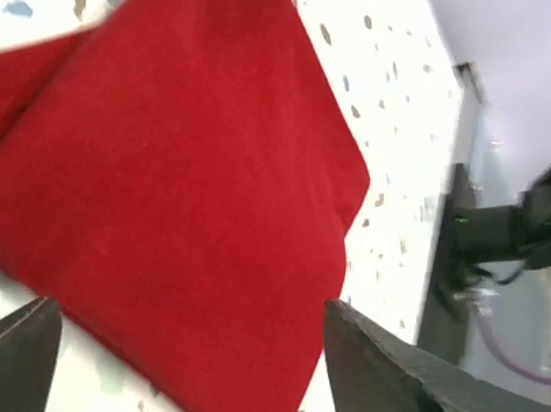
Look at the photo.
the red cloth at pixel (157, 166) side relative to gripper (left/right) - left
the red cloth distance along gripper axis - 4 inches
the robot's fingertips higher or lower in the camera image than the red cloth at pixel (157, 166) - lower
